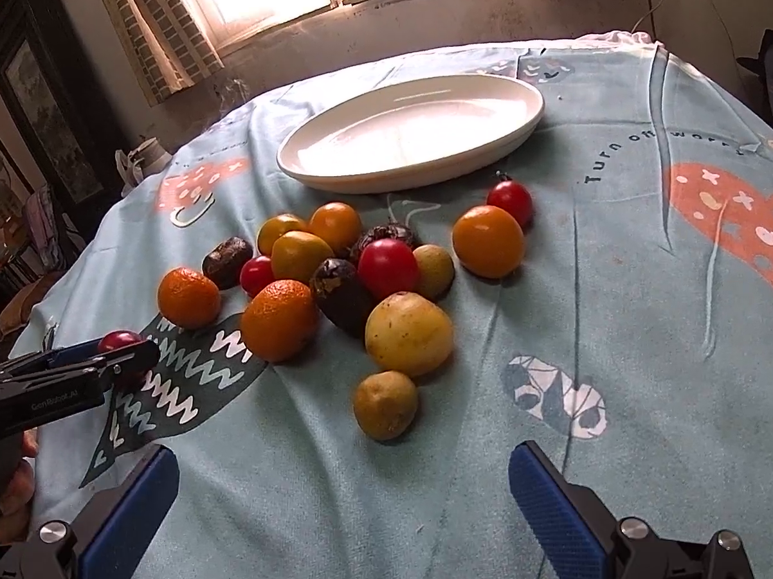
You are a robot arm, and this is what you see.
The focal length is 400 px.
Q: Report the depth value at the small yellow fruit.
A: 6.0 inches.
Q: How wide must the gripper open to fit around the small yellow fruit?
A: 1.0 inches.
